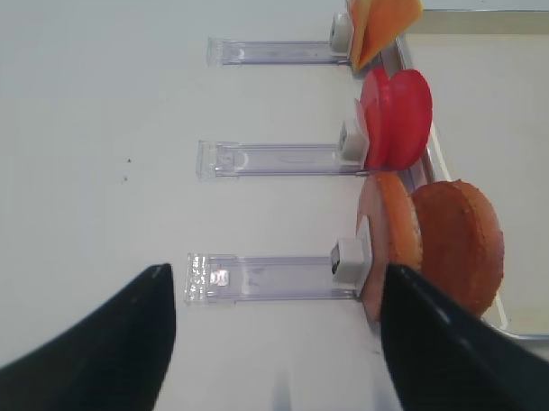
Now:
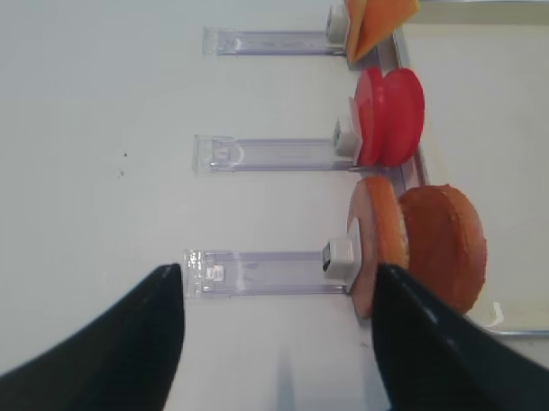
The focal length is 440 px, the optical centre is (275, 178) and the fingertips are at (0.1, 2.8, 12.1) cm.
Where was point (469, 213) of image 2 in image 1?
[483, 205]
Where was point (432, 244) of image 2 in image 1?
[446, 241]
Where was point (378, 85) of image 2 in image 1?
[384, 84]
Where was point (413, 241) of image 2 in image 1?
[426, 237]
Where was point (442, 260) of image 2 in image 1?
[457, 256]
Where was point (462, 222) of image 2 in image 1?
[477, 214]
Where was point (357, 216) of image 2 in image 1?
[366, 214]
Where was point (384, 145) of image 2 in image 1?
[391, 147]
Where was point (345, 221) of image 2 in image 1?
[353, 223]
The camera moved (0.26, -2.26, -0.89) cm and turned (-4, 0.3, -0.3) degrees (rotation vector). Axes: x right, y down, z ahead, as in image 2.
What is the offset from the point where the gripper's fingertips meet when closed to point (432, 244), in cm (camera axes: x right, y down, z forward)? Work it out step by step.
Match in image 1: (446, 241)
Lens distortion: small
Corrected for the turn = (446, 241) rotated by (4, -0.3, 0.3) degrees = (442, 211)
Parallax in y = 211 - 244 = -33 px
Pixels from centre = 211 - 178 = 33 px
Depth = (focal length · move down - pixels from centre · move ahead) / parallax = (440 · (-2.26) - 33 · (-0.89)) / (-33) = (-994.4 - (-29.37)) / (-33) = -965.03 / (-33) = 29.2 cm
Right of the camera = (x - centre x) · depth / focal length = (432 - 275) · 29.2 / 440 = 10.4 cm
Down from the camera = (y - centre y) · depth / focal length = (244 - 178) · 29.2 / 440 = 4.4 cm
Offset = (right, down, depth) - fingertips = (10.4, 4.4, 29.2) - (0.1, 2.8, 12.1) = (10.3, 1.6, 17.1) cm
Between the fingers? no
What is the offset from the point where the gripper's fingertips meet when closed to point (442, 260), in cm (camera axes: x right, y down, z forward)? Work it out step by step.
Match in image 1: (457, 256)
Lens distortion: small
Corrected for the turn = (457, 256) rotated by (4, -0.3, 0.3) degrees = (452, 225)
Parallax in y = 225 - 260 = -35 px
Pixels from centre = 225 - 178 = 47 px
Depth = (focal length · move down - pixels from centre · move ahead) / parallax = (440 · (-2.26) - 47 · (-0.89)) / (-35) = (-994.4 - (-41.83)) / (-35) = -952.57 / (-35) = 27.2 cm
Right of the camera = (x - centre x) · depth / focal length = (442 - 275) · 27.2 / 440 = 10.3 cm
Down from the camera = (y - centre y) · depth / focal length = (260 - 178) · 27.2 / 440 = 5.1 cm
Offset = (right, down, depth) - fingertips = (10.3, 5.1, 27.2) - (0.1, 2.8, 12.1) = (10.2, 2.3, 15.1) cm
Between the fingers? no
